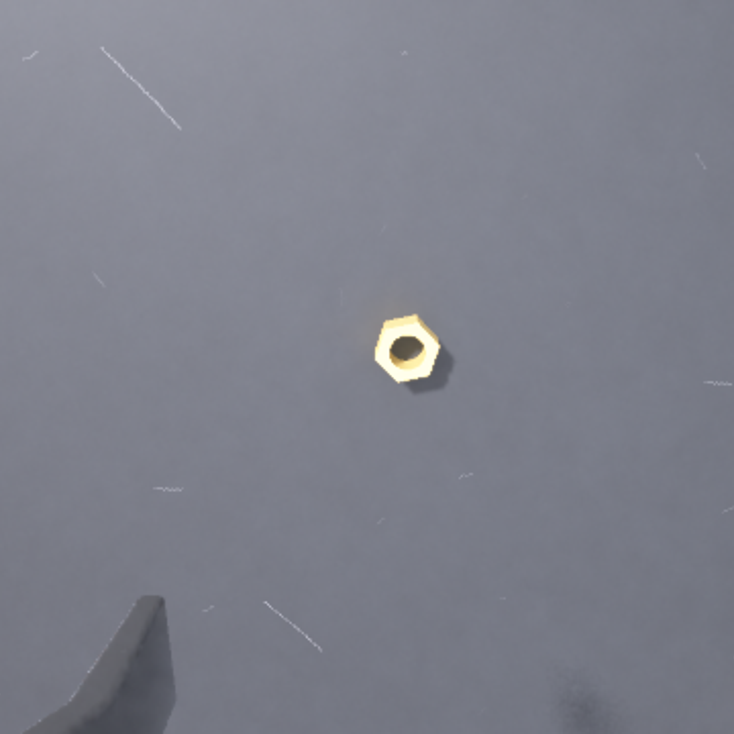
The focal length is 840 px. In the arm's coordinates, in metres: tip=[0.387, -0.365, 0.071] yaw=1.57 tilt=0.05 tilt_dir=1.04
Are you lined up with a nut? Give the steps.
Nut: pixel (416, 363)
Spot straight below the gripper: (424, 337)
Error right in the image ≈ -0.002 m
Error up in the image ≈ -0.010 m
Image right, in the arm's axes = (cos(yaw), sin(yaw)) = (cos(1.57), sin(1.57)) = (0.001, 1.000)
Image up, in the arm's axes = (-sin(yaw), cos(yaw)) = (-1.000, 0.001)
Move = error right × image right + error up × image up = -0.002 × (0.001, 1.000) + (-0.010) × (-1.000, 0.001) = (0.010, -0.002) m
Goal = tip + move = (0.387, -0.365) + (0.010, -0.002) = (0.397, -0.367) m
Length of the move = √(0.010² + (-0.002)²) = 0.010 m
Lined up (within 0.02 m)? 0.010 < 0.02, so yes
